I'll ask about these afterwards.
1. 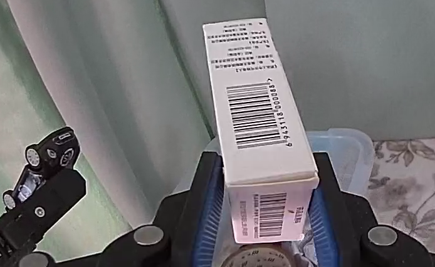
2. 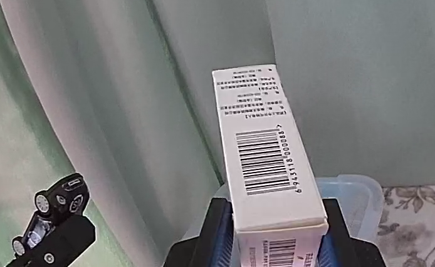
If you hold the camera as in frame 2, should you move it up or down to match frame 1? down
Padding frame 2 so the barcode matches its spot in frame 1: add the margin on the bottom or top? bottom
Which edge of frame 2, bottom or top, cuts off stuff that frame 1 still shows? bottom
